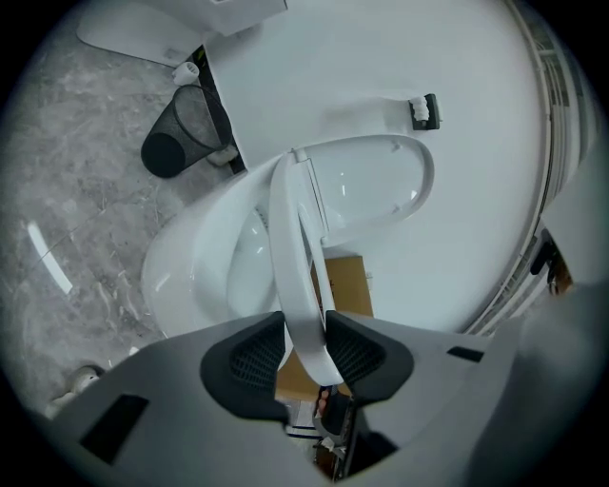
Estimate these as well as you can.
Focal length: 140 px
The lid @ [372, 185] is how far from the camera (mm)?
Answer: 495
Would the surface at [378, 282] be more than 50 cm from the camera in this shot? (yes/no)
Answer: Yes.
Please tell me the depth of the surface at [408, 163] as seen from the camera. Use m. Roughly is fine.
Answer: 0.44
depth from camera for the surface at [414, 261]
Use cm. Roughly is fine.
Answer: 88
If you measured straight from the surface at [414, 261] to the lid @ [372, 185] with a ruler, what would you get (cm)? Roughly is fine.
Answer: 74
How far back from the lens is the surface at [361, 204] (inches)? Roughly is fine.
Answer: 21
